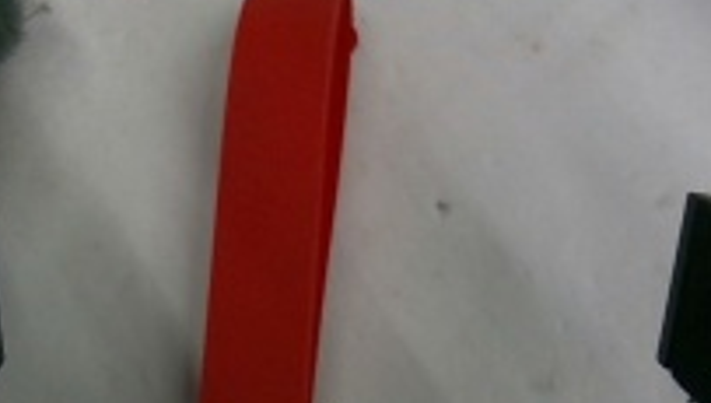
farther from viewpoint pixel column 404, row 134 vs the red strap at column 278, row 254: pixel column 404, row 134
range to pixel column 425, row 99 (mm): 136
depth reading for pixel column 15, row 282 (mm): 118
